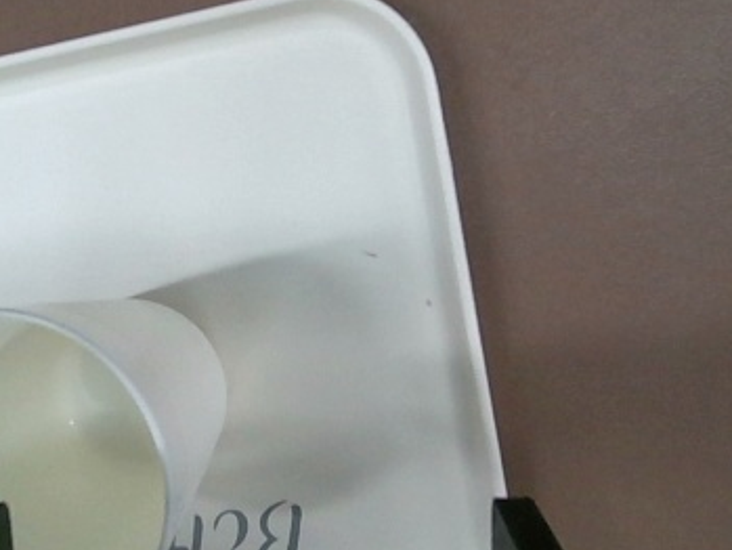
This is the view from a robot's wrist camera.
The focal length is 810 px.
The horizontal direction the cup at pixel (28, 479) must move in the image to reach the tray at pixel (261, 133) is right.
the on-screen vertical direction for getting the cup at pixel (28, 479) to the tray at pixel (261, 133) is up
